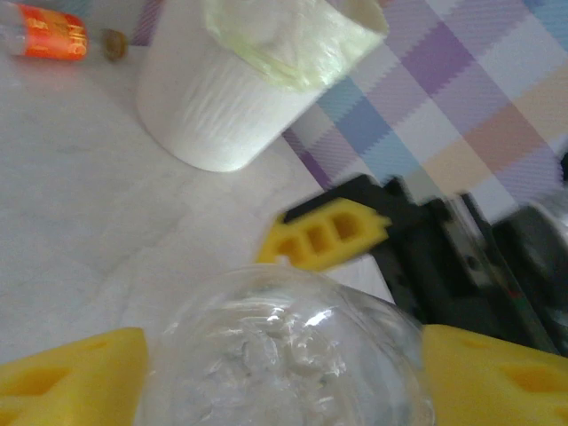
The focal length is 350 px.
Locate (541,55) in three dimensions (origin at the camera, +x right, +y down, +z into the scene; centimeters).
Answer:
(39.8, -24.0, 52.2)

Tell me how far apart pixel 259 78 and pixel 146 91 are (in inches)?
7.54

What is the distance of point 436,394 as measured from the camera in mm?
86

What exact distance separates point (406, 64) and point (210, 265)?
1.624 feet

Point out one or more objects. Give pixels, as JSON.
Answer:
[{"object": "clear crushed plastic bottle", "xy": [284, 354]}]

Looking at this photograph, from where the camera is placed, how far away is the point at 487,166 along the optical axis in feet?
1.997

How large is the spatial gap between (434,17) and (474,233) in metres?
0.585

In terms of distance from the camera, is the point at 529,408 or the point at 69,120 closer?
the point at 529,408

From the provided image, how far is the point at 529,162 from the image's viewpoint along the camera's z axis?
574 mm

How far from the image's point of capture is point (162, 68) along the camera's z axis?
0.449 m

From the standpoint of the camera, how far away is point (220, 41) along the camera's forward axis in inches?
14.44

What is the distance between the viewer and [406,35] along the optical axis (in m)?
0.611

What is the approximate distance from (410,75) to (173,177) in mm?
456

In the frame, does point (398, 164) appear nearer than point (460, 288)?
No

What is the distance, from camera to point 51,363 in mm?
70

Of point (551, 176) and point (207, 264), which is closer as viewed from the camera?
point (207, 264)

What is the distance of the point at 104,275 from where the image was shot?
1.222ft

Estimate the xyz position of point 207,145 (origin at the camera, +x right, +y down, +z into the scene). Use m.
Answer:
(-0.102, -0.098, 0.496)
